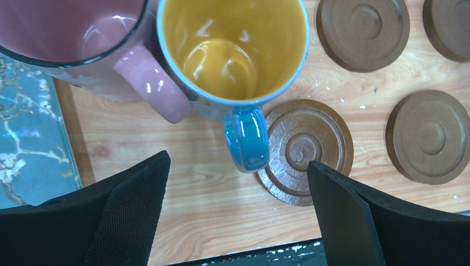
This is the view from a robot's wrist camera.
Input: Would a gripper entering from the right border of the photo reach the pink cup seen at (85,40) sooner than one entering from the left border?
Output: no
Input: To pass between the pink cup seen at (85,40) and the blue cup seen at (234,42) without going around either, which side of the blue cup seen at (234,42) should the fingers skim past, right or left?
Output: left
